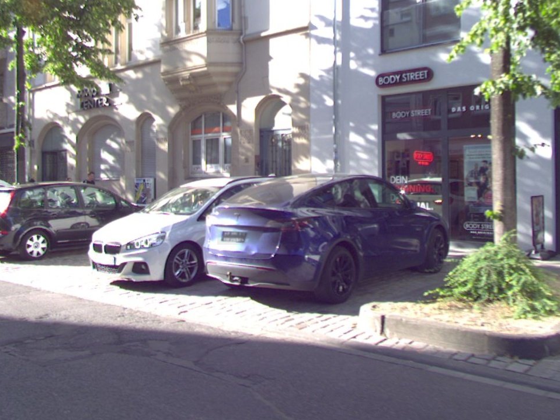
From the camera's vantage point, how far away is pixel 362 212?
788cm

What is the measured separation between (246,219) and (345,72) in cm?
794

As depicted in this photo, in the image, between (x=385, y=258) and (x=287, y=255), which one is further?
(x=385, y=258)

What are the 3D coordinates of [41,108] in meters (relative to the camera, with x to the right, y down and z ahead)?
(-9.76, -4.03, 23.32)

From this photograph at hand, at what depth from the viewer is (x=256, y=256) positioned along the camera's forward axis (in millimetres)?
7018

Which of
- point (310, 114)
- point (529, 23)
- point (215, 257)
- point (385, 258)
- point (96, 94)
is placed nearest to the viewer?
point (529, 23)

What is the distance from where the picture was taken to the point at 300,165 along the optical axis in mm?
14977

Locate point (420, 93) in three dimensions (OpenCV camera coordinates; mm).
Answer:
(3117, -2537, 12967)

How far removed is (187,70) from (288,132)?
3638 mm

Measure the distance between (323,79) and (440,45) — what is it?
10.1ft

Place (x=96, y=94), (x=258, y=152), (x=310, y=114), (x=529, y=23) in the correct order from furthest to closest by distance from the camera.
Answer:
1. (x=96, y=94)
2. (x=258, y=152)
3. (x=310, y=114)
4. (x=529, y=23)

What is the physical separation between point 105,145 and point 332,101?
1036cm

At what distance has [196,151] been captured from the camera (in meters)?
18.6

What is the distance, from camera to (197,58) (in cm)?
1627

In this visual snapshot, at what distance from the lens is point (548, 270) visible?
6.48m

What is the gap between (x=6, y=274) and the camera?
34.9 feet

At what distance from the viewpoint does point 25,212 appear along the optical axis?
11754 mm

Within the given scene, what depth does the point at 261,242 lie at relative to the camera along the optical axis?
6986 mm

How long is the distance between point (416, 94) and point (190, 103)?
24.0 ft

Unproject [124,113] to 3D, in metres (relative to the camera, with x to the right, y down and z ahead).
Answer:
(-5.34, -3.24, 19.68)

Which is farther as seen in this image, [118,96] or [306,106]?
[118,96]

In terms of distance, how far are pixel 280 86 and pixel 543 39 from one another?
8.84m

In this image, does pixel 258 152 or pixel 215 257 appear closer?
pixel 215 257
